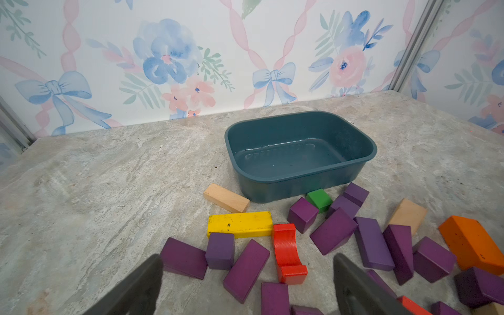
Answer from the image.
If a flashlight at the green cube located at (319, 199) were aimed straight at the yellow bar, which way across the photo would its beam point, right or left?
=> Left
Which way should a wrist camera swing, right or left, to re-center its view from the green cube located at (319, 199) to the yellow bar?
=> Left
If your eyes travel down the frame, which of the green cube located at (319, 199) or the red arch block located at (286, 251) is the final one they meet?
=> The red arch block
